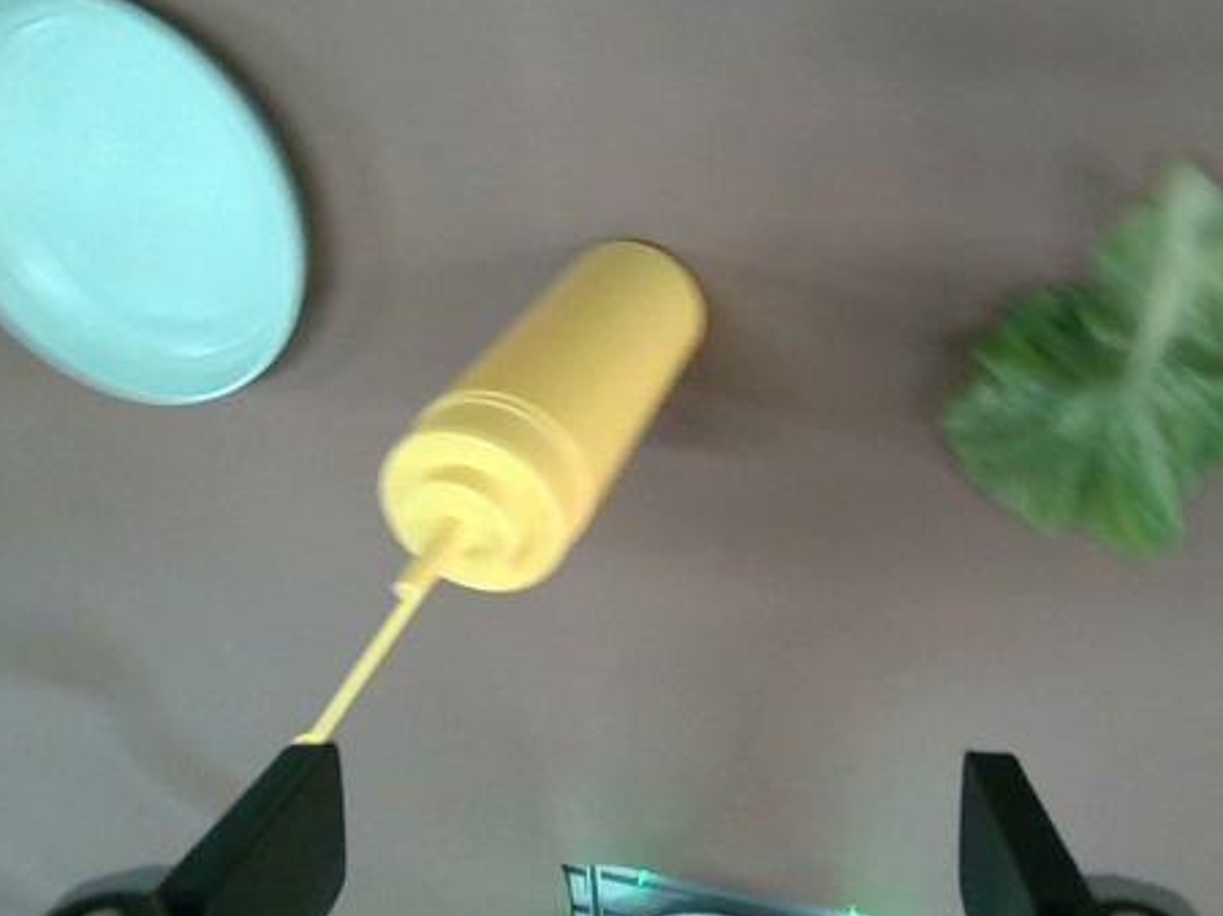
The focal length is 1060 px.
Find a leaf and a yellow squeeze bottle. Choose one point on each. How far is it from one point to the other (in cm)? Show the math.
Leaf: pixel (1110, 398), depth: about 41.5 cm
Yellow squeeze bottle: pixel (498, 474), depth: about 31.5 cm
Offset in the image plane: about 22.0 cm
Depth offset = 41.5 - 31.5 = 10.0 cm
Distance = sqrt(offset in the image plane^2 + depth offset^2) = sqrt(22.0^2 + 10.0^2) = 24.2 cm
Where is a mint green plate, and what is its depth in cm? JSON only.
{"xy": [101, 183], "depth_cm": 49.4}
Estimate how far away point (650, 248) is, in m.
0.447
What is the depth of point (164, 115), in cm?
46.8
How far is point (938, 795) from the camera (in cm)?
56.6
